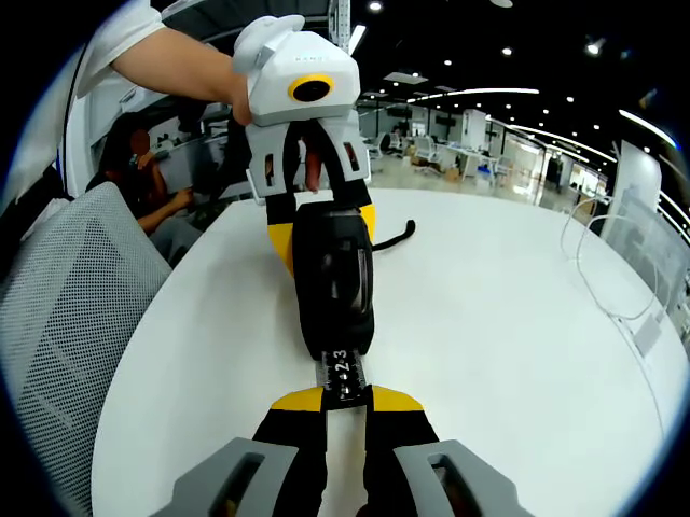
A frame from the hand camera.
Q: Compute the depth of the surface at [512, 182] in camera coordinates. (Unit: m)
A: 3.636
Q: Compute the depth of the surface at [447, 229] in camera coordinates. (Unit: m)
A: 0.319
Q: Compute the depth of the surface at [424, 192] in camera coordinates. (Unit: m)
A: 0.482
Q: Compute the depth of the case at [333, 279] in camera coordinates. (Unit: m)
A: 0.122
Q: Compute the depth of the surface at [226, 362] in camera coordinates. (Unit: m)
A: 0.144
